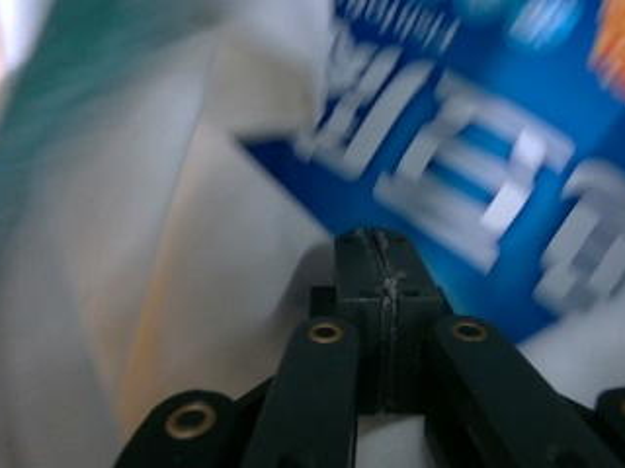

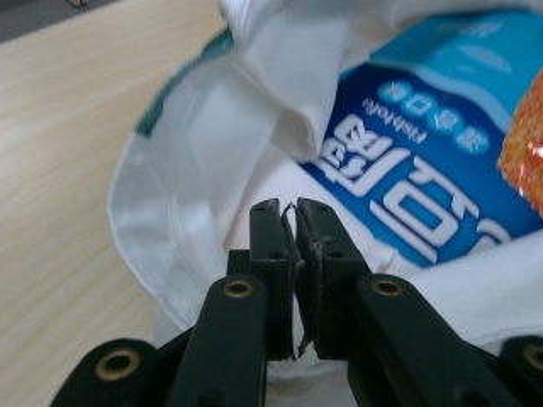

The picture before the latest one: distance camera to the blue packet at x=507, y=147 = 10.5 cm.
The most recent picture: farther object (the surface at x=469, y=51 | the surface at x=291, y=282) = The surface at x=469, y=51.
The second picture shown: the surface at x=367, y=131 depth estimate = 18.7 cm.
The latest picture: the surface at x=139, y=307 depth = 20.5 cm.
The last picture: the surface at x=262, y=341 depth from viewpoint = 5.6 cm.
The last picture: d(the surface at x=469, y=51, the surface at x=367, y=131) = 7.8 cm.
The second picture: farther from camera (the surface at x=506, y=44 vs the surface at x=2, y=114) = The surface at x=2, y=114.
